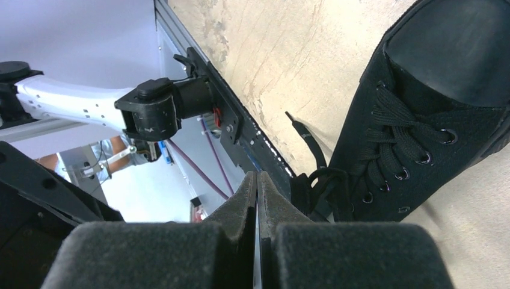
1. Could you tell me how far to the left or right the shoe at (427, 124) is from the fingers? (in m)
Best guess: 0.09 meters to the right.
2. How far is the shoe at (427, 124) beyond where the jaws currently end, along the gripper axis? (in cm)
1 centimeter more.
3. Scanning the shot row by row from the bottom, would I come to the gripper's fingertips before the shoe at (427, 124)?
Yes.
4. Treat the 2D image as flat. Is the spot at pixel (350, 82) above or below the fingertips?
The spot at pixel (350, 82) appears above the fingertips in the 2D image.
